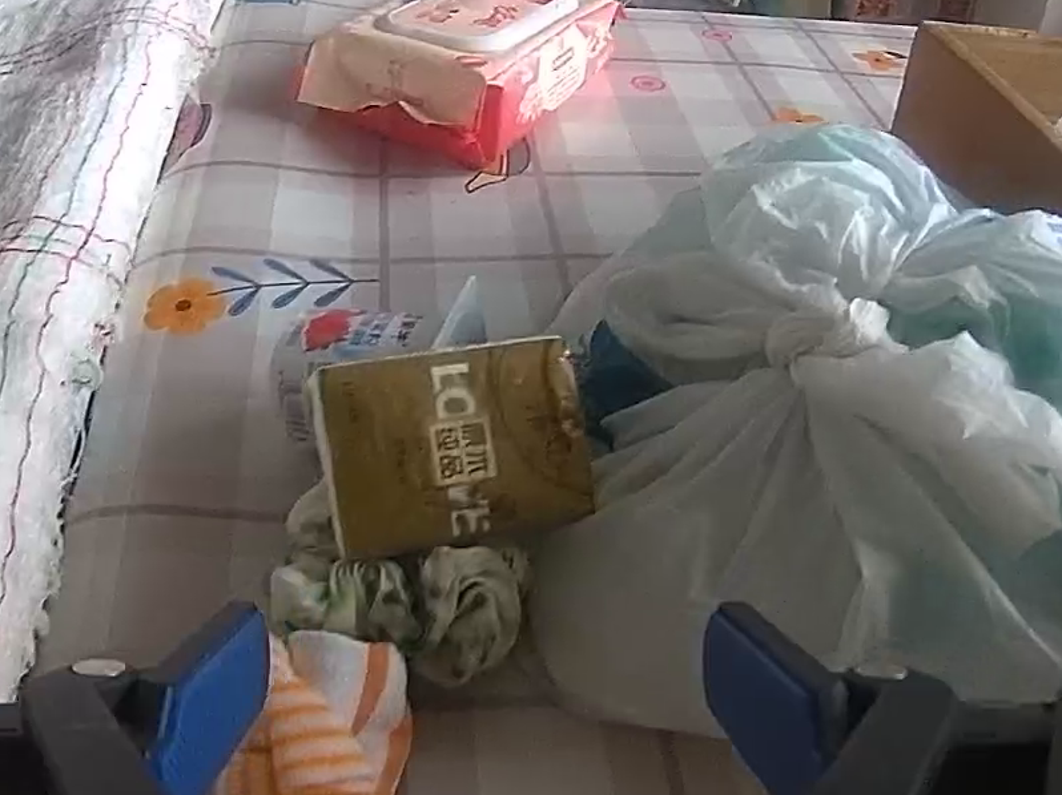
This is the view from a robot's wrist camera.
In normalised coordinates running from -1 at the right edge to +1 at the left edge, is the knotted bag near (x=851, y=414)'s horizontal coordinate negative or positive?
Negative
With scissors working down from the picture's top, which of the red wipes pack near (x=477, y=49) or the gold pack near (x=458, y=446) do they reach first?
The red wipes pack
